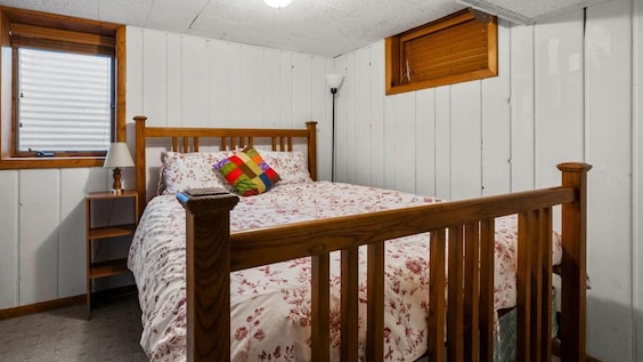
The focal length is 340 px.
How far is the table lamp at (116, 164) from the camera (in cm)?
247.1
